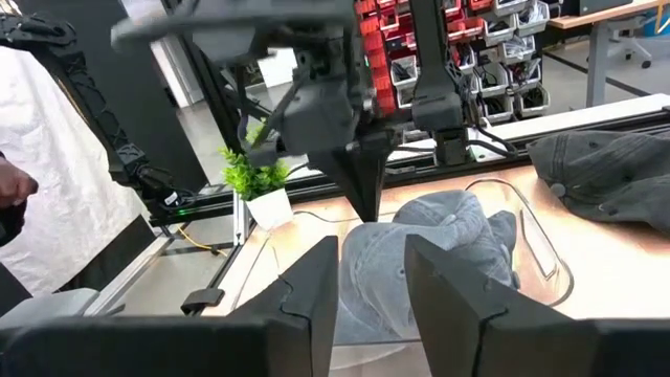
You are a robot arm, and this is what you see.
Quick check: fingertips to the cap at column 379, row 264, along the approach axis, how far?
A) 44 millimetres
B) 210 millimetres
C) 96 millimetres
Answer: C
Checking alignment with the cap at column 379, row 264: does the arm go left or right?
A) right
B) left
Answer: A
